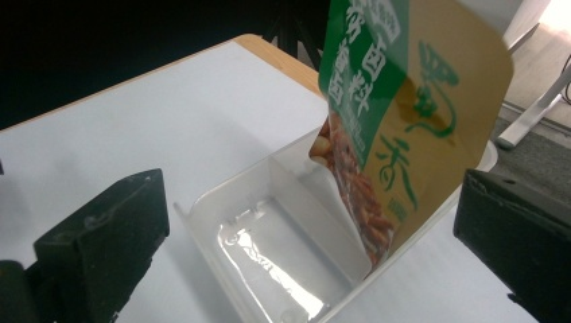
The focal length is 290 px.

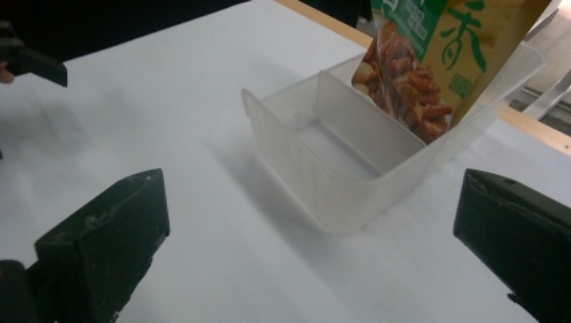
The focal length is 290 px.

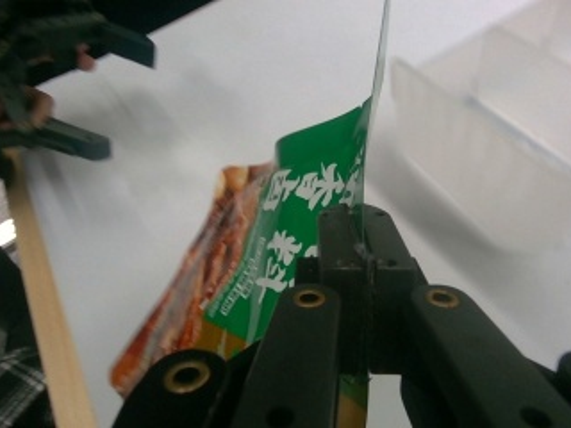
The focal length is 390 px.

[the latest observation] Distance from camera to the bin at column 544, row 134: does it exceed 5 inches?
yes

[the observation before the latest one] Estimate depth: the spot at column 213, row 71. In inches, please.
approximately 15.5 inches

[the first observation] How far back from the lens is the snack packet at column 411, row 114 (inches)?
approximately 5.7 inches

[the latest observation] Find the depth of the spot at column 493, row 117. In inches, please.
approximately 11.3 inches

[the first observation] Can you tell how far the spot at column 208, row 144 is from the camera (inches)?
approximately 14.5 inches

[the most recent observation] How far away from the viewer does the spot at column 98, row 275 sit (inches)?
approximately 11.5 inches

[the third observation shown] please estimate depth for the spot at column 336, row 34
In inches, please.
approximately 15.0 inches

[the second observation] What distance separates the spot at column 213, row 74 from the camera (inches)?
approximately 15.3 inches

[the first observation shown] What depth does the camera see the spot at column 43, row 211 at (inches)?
approximately 12.1 inches

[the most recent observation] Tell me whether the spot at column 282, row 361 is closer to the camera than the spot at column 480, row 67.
yes

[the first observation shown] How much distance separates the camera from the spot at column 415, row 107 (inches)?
approximately 5.6 inches

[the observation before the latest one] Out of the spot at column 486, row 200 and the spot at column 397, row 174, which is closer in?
the spot at column 486, row 200

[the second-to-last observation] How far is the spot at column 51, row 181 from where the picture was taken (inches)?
approximately 11.1 inches

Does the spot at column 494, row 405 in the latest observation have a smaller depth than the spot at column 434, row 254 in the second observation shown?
yes

